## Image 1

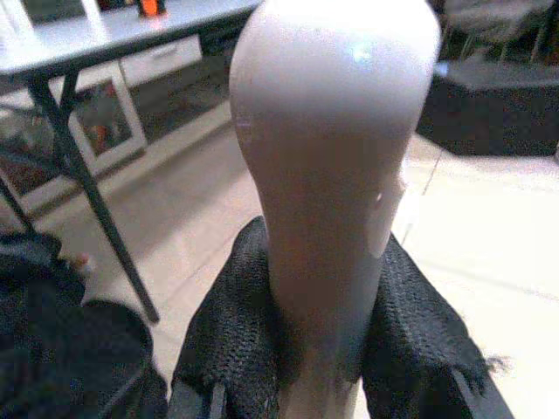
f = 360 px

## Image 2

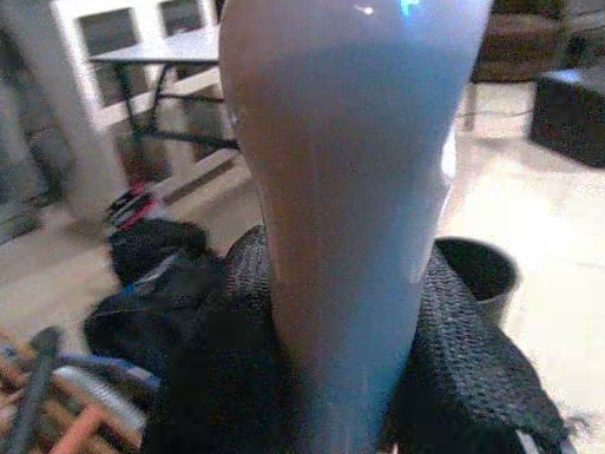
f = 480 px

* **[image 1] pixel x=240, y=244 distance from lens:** 3 inches
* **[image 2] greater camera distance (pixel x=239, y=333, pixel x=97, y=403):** Pixel x=97, y=403
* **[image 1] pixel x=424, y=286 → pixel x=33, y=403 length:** 26 inches
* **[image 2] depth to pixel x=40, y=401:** 21 inches
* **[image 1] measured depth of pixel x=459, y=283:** 36 inches
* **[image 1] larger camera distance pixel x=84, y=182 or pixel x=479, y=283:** Pixel x=479, y=283
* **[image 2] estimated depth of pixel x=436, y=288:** 3 inches
